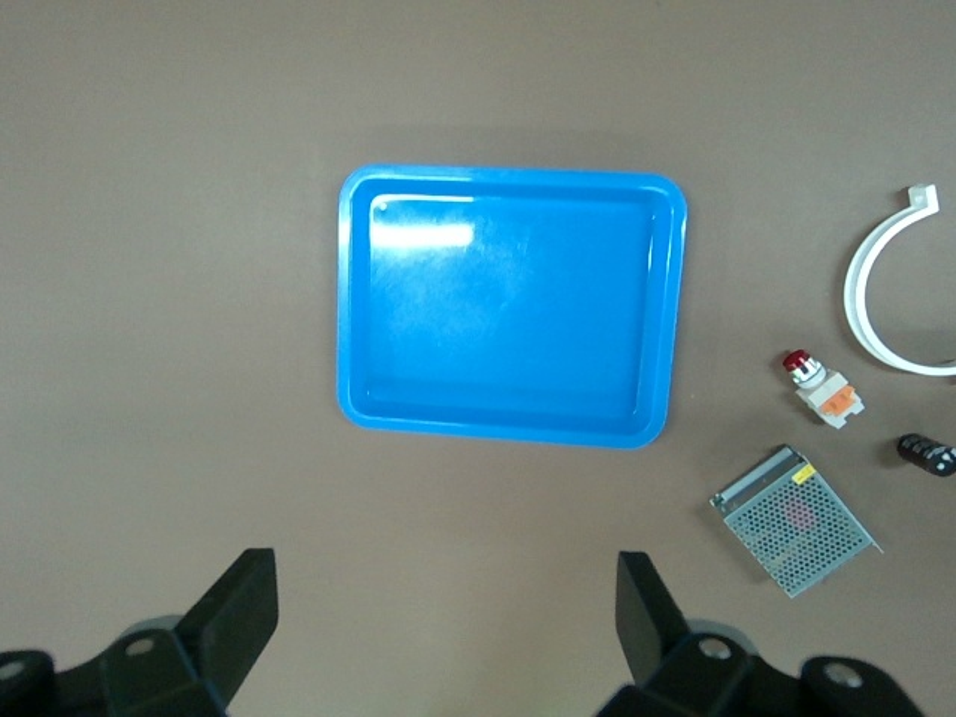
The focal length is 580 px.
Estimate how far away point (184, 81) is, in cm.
58.8
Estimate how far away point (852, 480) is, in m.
0.59
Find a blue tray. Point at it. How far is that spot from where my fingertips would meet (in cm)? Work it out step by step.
Where the fingertips would meet: pixel (446, 583), depth ≈ 16.4 cm
Blue tray: pixel (510, 295), depth ≈ 59.1 cm
Forward = object depth − fingertip depth = 59.1 − 16.4 = 42.7 cm
Right of the fingertips ≈ 3.8 cm
Down from the fingertips ≈ -13.3 cm
Total distance = √(forward² + right² + down²) = √(42.7² + 3.8² + (-13.3)²) = 44.9 cm
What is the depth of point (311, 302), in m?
0.61
